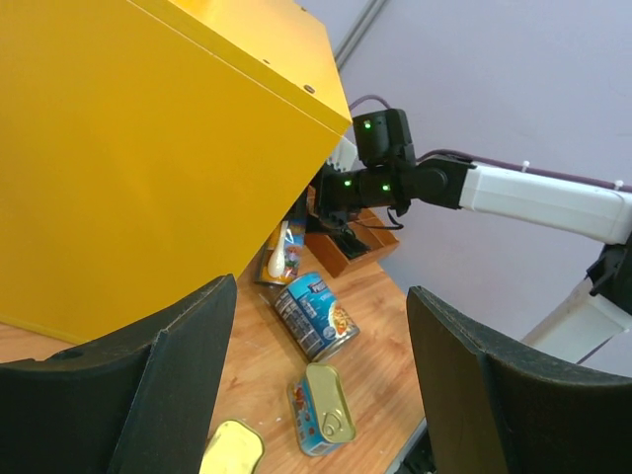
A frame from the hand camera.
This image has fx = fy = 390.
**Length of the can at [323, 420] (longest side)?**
Somewhere around 4 inches.

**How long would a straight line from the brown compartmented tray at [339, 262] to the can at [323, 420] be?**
It comes to 13 inches.

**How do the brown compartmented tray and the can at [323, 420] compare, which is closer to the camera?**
The can is the nearer one.

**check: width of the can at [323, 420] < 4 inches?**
yes

